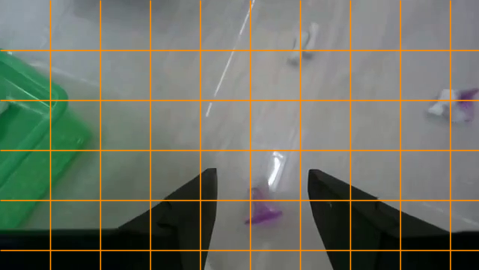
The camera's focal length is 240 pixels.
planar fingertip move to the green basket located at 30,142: Left by 0.097 m, up by 0.020 m
